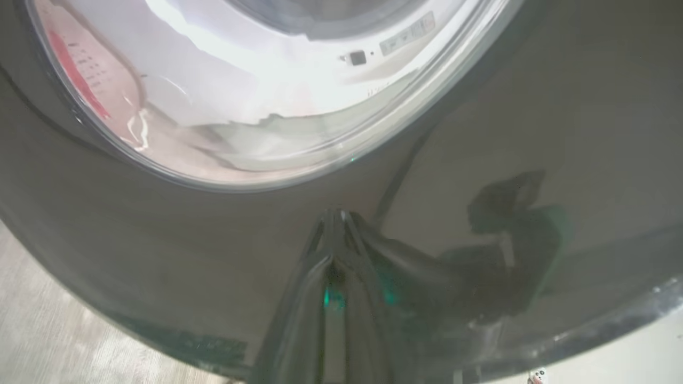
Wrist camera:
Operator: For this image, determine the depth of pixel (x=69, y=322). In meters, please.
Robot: 0.421 meters.
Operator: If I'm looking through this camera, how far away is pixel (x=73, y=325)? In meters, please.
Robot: 0.428 meters.
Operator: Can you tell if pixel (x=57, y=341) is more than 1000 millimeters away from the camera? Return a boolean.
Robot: False
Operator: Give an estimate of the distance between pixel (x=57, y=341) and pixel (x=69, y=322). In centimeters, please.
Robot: 3.2 centimeters.
